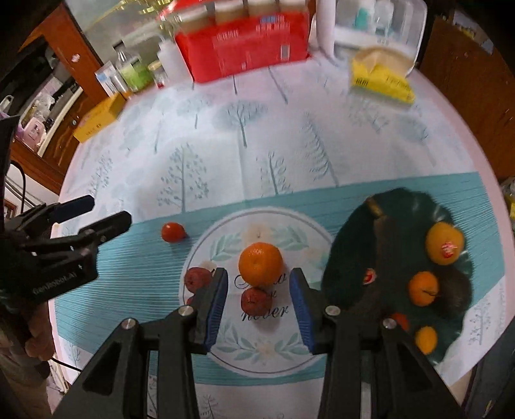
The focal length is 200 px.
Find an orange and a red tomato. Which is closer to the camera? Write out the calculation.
Orange: pixel (260, 264), depth ≈ 18.1 cm
Red tomato: pixel (172, 231), depth ≈ 22.0 cm
Depths: 18.1 < 22.0
Closer to the camera: orange
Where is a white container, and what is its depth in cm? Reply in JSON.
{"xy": [183, 74], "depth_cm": 37.8}
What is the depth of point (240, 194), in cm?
24.8
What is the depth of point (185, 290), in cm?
21.6
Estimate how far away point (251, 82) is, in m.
0.333
